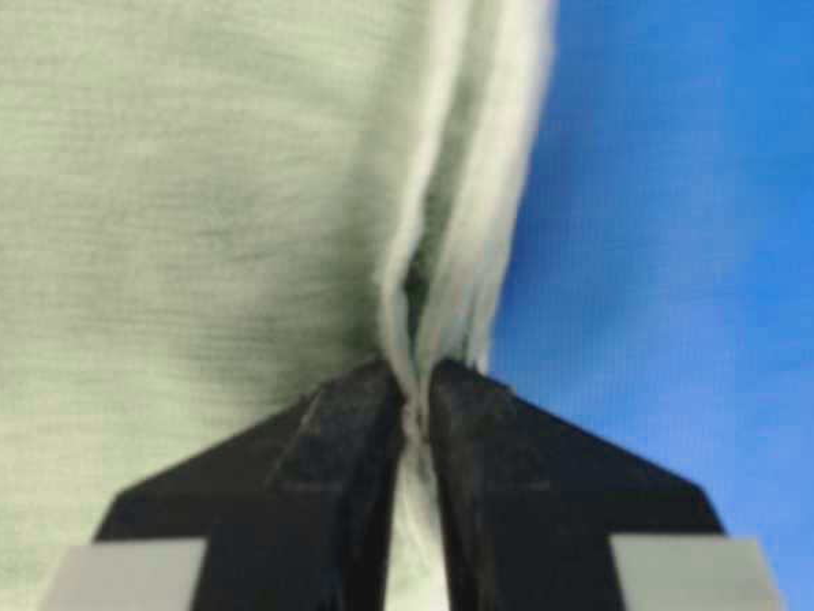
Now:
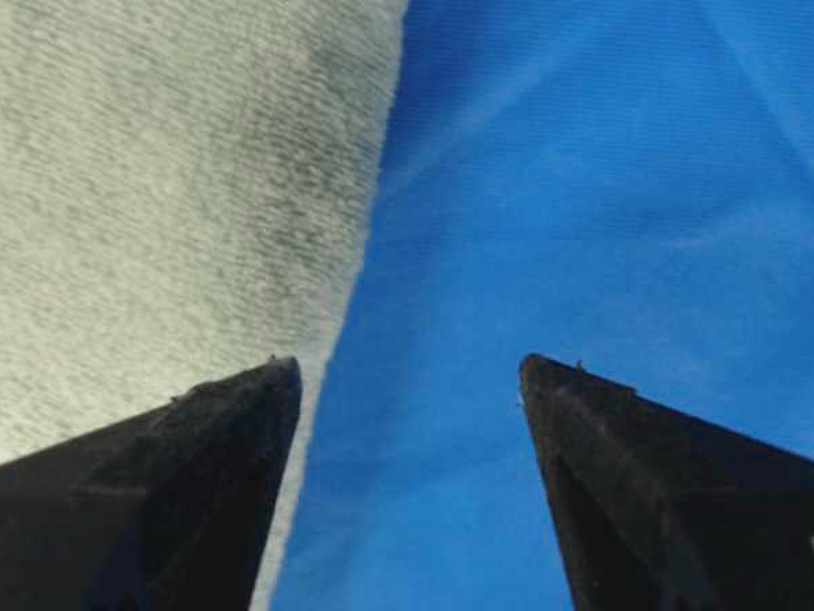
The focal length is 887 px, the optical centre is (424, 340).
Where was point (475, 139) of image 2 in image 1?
out of view
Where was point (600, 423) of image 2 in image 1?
on the gripper
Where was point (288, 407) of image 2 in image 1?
on the gripper
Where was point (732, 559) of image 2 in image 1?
on the gripper
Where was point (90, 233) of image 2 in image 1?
out of view
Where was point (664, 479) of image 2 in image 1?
on the gripper
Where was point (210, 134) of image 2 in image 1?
out of view
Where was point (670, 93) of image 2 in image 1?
out of view
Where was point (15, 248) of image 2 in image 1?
out of view
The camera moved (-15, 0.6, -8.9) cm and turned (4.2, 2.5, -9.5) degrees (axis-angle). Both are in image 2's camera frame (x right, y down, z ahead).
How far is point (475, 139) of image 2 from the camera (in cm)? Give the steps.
Same point in image 1: out of view, so can't triangulate
Depth ~ 25.5 cm
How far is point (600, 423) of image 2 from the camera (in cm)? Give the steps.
Same point in image 1: it moves with the camera, so can't triangulate
Depth ~ 11.3 cm
